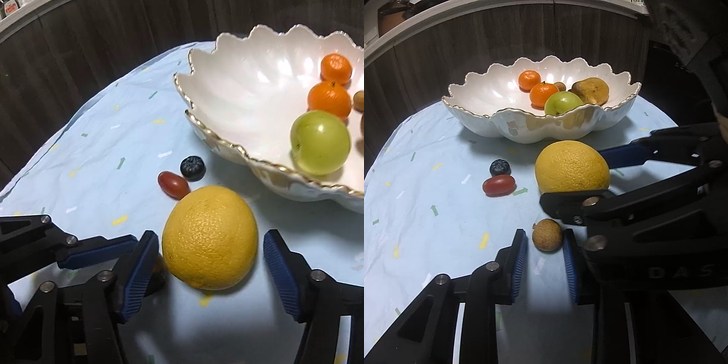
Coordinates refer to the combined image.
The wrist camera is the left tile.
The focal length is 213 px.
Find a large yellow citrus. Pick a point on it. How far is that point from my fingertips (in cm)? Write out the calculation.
Where the fingertips would meet: pixel (211, 236), depth ≈ 12.9 cm
Large yellow citrus: pixel (210, 237), depth ≈ 9.5 cm
Forward = object depth − fingertip depth = 9.5 − 12.9 = -3.4 cm
Right of the fingertips ≈ -0.1 cm
Down from the fingertips ≈ -1.0 cm
Distance = √(forward² + right² + down²) = √((-3.4)² + (-0.1)² + (-1.0)²) = 3.5 cm
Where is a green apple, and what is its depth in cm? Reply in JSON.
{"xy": [320, 142], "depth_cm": 12.5}
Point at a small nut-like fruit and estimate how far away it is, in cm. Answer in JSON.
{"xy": [363, 101], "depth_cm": 17.7}
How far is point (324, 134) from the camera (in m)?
0.124
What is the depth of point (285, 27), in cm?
46.2
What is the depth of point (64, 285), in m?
0.129
